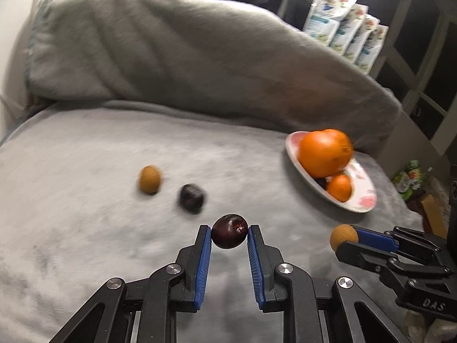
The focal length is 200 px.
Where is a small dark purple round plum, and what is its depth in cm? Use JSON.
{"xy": [230, 228], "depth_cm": 11.5}
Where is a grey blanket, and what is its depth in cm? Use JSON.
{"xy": [64, 218], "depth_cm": 13.1}
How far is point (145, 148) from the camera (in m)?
0.225
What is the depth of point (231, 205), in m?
0.207
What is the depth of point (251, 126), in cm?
34.4
